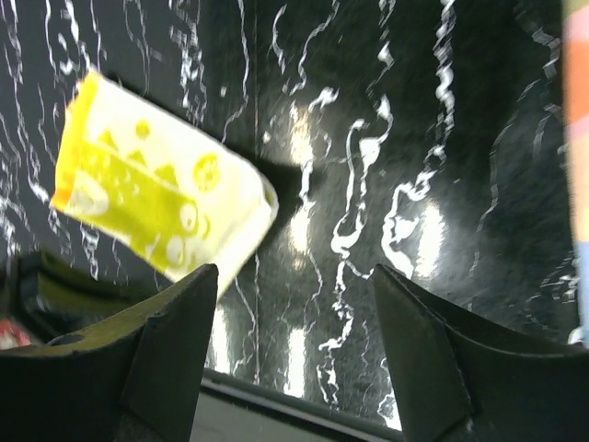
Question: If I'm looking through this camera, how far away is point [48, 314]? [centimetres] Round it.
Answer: 19 cm.

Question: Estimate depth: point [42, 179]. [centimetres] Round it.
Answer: 39 cm.

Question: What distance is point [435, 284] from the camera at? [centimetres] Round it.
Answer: 27 cm.

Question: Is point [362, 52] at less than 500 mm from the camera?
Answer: Yes.

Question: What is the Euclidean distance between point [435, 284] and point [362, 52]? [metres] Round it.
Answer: 0.17 m.

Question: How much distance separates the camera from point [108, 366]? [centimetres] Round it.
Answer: 6 cm.

